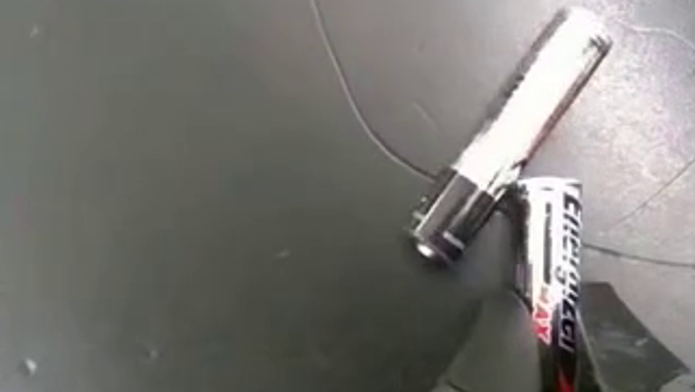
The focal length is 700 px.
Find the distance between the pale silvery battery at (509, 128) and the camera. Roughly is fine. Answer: 9cm
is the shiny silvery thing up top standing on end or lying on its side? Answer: lying on its side
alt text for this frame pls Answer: Two batteries over a dark grey surface, one of them at the gripper's jaws.
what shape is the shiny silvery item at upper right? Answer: a slim cylinder
